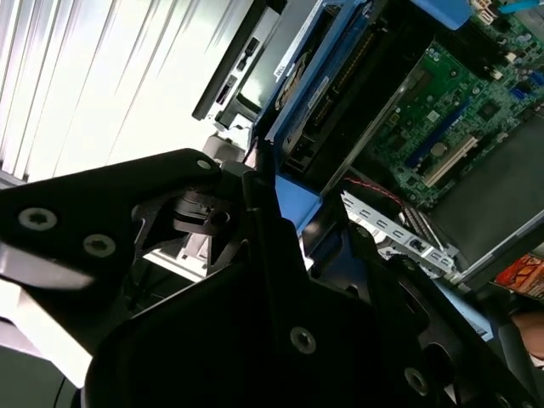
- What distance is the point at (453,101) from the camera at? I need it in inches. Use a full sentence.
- The distance between the camera and the point at (453,101) comes out to 16.6 inches.
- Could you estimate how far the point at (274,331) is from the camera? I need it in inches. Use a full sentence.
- The camera sees the point at (274,331) at a depth of 2.5 inches.
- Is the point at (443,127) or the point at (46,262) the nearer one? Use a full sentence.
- Looking at the point at (443,127) and the point at (46,262), the camera sits closer to the point at (46,262).
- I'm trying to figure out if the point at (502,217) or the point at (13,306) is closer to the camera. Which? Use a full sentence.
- Between the point at (502,217) and the point at (13,306), the one closer to the camera is the point at (13,306).
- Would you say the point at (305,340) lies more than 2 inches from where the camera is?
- Yep
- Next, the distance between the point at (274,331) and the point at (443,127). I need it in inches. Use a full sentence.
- The estimated distance from the point at (443,127) to the point at (274,331) is 17.7 inches.
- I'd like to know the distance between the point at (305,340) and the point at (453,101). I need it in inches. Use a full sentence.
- A straight line from the point at (305,340) to the point at (453,101) would be 17.6 inches long.
